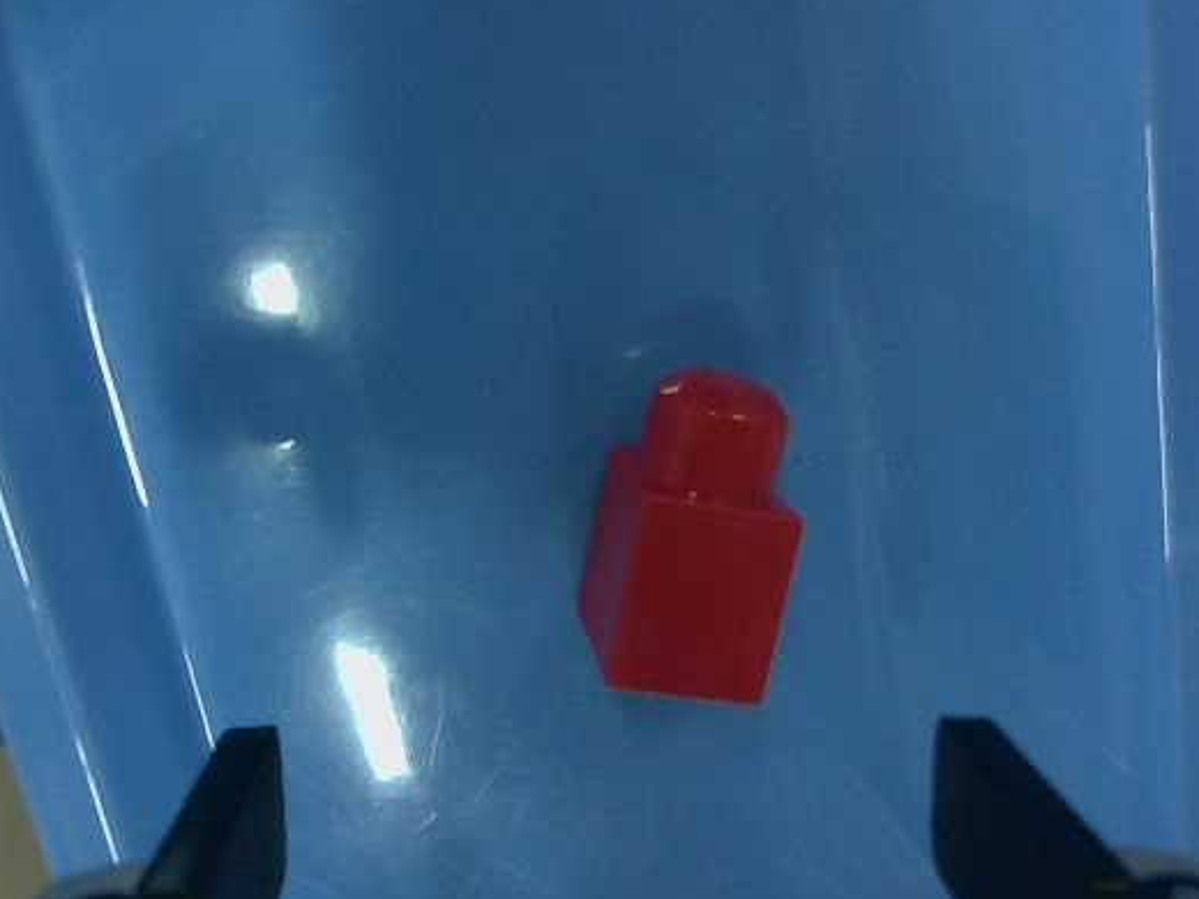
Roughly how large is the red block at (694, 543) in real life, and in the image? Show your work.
Physical size ≈ 6.0 cm
Edges: (662, 692), (731, 377)
Apparent size = sqrt((731 - 662)^2 + (692 - 377)^2) = 322 px
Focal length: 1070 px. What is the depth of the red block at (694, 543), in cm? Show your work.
Depth = focal length * physical size / apparent size = 1070 * 6.0 / 322 = 19.9 cm
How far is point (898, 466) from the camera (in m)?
0.228
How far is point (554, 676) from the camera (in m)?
0.228
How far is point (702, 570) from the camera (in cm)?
19.4
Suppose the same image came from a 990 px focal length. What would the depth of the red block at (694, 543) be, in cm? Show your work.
Depth = focal length * physical size / apparent size = 990 * 6.0 / 322 = 18.4 cm
